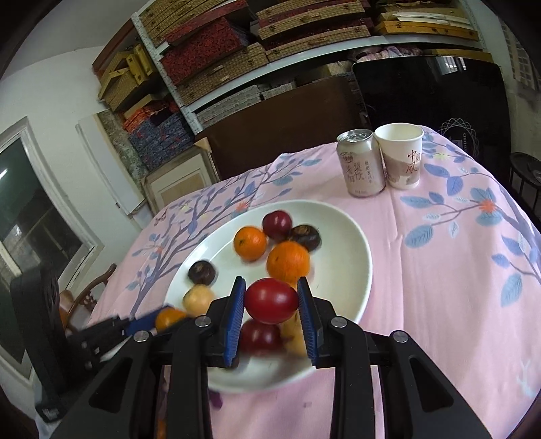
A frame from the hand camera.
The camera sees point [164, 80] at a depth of 854 mm.
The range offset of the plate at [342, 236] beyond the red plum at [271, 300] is 118 mm.
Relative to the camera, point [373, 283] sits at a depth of 186 mm.
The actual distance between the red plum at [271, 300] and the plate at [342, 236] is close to 146 mm.
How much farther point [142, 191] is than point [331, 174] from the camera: 993 mm.
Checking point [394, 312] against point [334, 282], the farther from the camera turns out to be point [334, 282].
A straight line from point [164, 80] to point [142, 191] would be 852 mm long.
